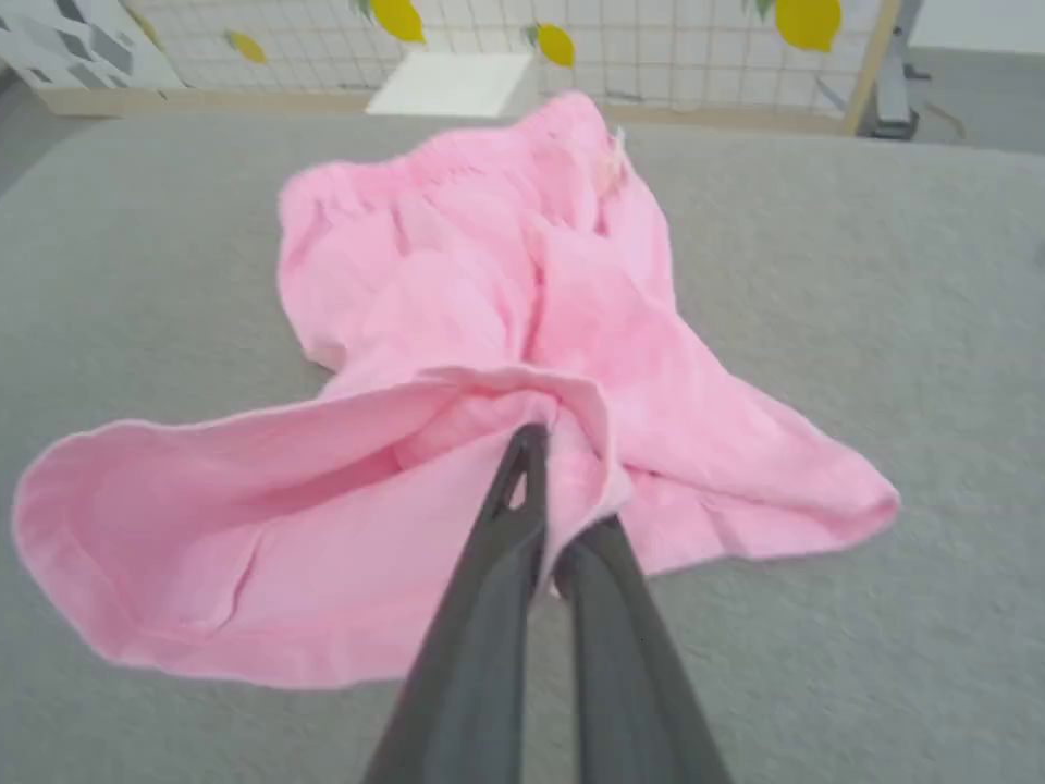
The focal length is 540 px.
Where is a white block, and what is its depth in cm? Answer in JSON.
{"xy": [442, 85], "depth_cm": 82.4}
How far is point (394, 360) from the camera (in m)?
0.20
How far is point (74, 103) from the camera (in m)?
1.27
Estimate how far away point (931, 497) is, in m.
0.19
